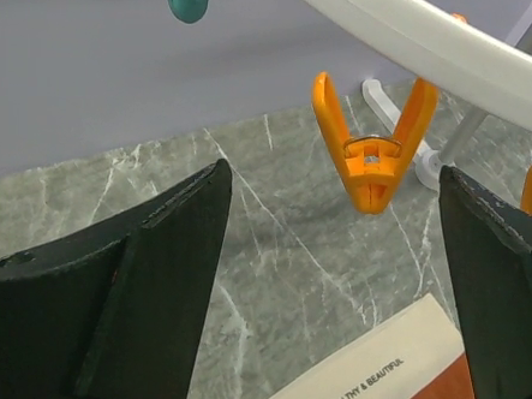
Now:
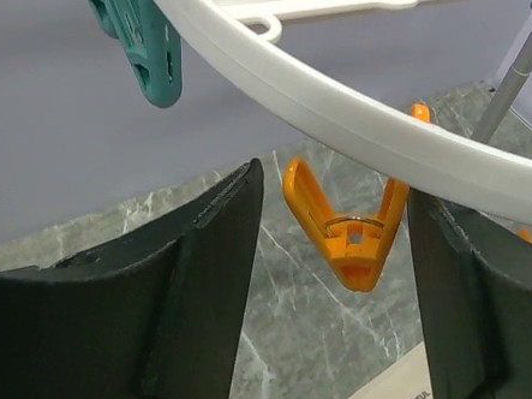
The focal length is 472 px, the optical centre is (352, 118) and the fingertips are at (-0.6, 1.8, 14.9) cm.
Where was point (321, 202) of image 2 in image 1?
[340, 125]
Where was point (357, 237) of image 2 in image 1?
[373, 157]
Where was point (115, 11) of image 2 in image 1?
out of view
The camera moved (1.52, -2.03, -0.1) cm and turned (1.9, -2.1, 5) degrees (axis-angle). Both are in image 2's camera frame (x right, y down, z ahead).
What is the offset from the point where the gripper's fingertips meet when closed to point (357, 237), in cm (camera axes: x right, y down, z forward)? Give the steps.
Same point in image 1: (373, 157)
Lens distortion: small
With the camera's turn undone = (373, 157) rotated by (-1.9, 2.1, -5) degrees = (394, 170)
Disparity in y = 170 - 237 = -67 px
Pixels from centre = 170 - 118 = 52 px
Depth = (focal length * move down - pixels from centre * move ahead) / disparity = (472 * (-2.03) - 52 * (-0.1)) / (-67) = (-958.16 - (-5.2)) / (-67) = -952.96 / (-67) = 14.2 cm
Right of the camera = (x - centre x) * depth / focal length = (357 - 352) * 14.2 / 472 = 0.2 cm
Down from the camera = (y - centre y) * depth / focal length = (237 - 118) * 14.2 / 472 = 3.6 cm
From the fingertips = (right, down, depth) - fingertips = (0.2, 3.6, 14.2) - (-0.6, 1.8, 14.9) = (0.8, 1.8, -0.7) cm
Would closing now pinch that exact spot? yes
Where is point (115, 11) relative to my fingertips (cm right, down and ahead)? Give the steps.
Same point in image 1: out of view, so can't triangulate
Depth: about 17.7 cm
Right of the camera = (x - centre x) * depth / focal length = (115 - 352) * 17.7 / 472 = -8.9 cm
Down from the camera = (y - centre y) * depth / focal length = (11 - 118) * 17.7 / 472 = -4.0 cm
From the fingertips = (right, down, depth) - fingertips = (-8.9, -4.0, 17.7) - (-0.6, 1.8, 14.9) = (-8.3, -5.8, 2.8) cm
Would closing now pinch that exact spot? no
